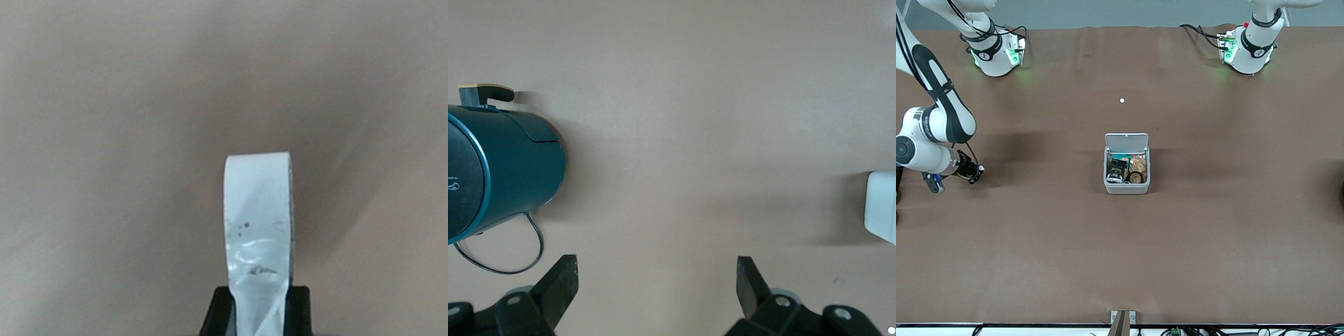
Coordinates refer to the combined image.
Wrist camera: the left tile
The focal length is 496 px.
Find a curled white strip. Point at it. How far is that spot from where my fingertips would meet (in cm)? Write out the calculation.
Where the fingertips would meet: pixel (261, 313), depth ≈ 16.4 cm
Curled white strip: pixel (258, 253), depth ≈ 14.6 cm
Ahead = object depth − fingertip depth = 14.6 − 16.4 = -1.8 cm
Right of the fingertips ≈ 0.0 cm
Down from the fingertips ≈ -2.4 cm
Total distance = √(ahead² + right² + down²) = √((-1.8)² + 0.0² + (-2.4)²) = 3.0 cm
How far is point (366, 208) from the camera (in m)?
0.190
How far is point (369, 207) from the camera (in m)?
0.190
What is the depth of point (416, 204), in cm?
19.2
